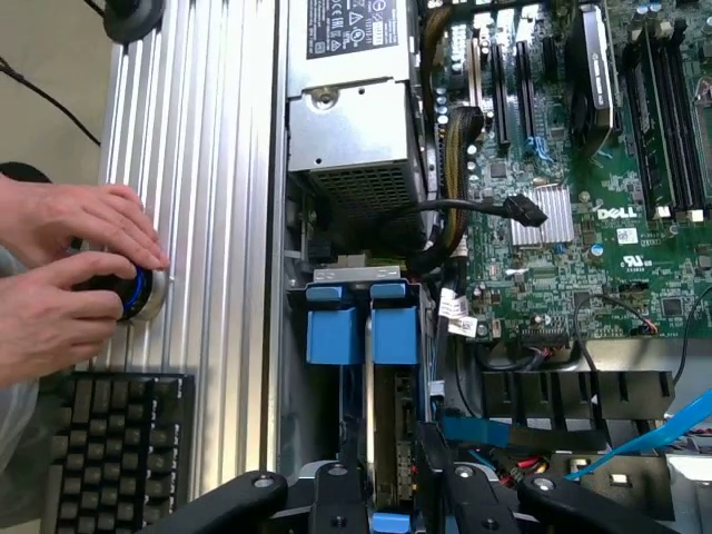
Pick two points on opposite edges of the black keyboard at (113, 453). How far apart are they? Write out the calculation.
True size ≈ 12.1 cm
Opposite edges: (53, 450), (189, 458)
Apparent size = √((189 - 53)² + (458 - 450)²) = 136 px
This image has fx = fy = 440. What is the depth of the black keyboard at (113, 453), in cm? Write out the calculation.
Distance = focal length × true size / apparent size = 440 × 12.1 / 136 = 39.1 cm
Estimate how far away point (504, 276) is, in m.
0.337
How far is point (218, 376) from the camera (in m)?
0.398
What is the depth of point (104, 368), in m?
0.422
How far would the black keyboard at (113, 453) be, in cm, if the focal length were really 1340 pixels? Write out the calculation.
Distance = focal length × true size / apparent size = 1340 × 12.1 / 136 = 119.2 cm
